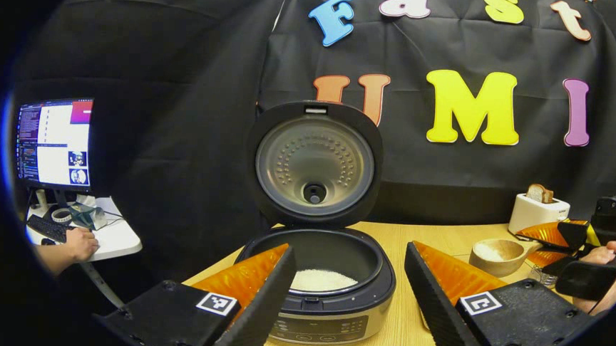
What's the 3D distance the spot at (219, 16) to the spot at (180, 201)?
It's about 88.0 centimeters.
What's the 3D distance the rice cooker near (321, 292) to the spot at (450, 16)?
It's about 100.3 centimeters.
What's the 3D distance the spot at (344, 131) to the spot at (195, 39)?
It's about 82.9 centimeters.
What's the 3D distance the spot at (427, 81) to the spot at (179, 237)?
It's about 116.9 centimeters.
